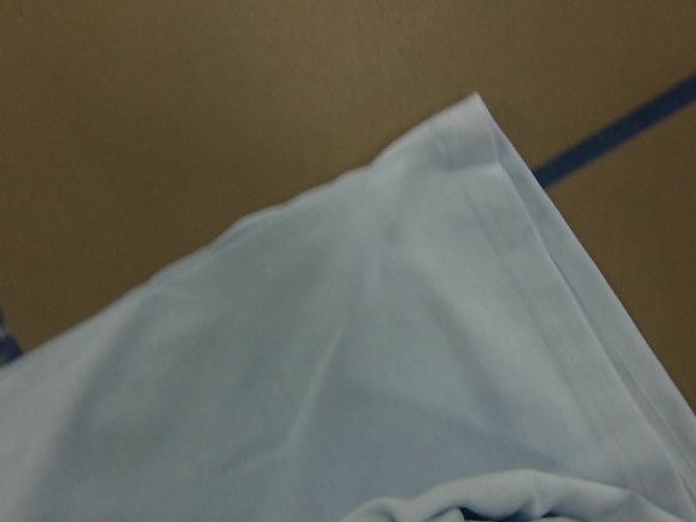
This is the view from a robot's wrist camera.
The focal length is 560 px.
The real-world distance between the spot at (x=631, y=343) and the spot at (x=40, y=146) is approximately 0.273 m.
The camera depth at the spot at (x=631, y=343) is 0.229 m.
The camera depth at the spot at (x=622, y=248) is 0.232 m.
The distance of the spot at (x=341, y=325) from the spot at (x=282, y=245) is about 0.042 m.
Along the camera's viewing axis, the spot at (x=40, y=146) is 0.258 m out.
Along the camera's viewing axis, the spot at (x=282, y=245) is 0.240 m out.
The spot at (x=622, y=248) lies at a distance from the spot at (x=679, y=367) of about 0.053 m.
